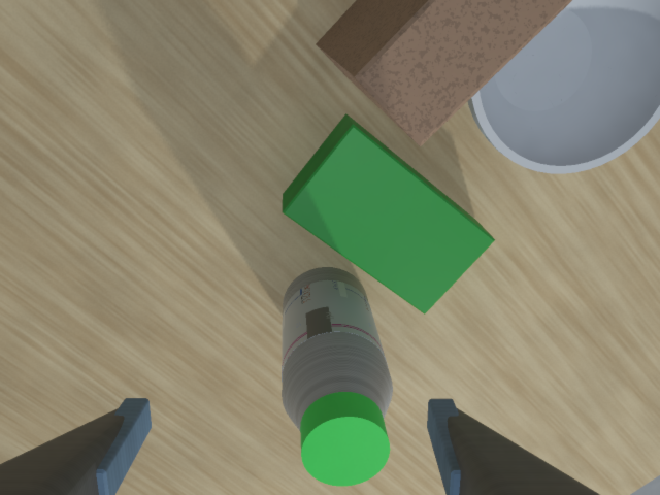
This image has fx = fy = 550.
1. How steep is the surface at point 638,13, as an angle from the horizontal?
64°
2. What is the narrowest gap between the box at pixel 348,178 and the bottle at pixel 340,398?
12 mm
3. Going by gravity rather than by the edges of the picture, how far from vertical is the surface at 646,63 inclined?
23°
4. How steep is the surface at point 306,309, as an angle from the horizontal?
90°
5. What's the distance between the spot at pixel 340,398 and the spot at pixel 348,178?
88 mm
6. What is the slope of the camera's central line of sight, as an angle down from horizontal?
67°
